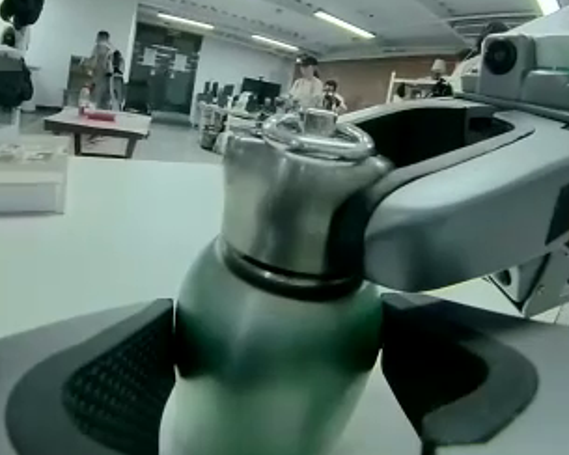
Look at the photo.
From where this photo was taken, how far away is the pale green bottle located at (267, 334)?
8.6 cm
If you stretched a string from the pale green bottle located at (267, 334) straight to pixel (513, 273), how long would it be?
11.5 cm
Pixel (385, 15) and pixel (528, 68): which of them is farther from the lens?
pixel (385, 15)
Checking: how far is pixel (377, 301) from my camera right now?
10.2 cm
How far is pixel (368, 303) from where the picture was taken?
9.7 cm
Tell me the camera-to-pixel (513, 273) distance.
11.4 cm
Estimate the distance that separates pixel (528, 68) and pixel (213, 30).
516.1 cm
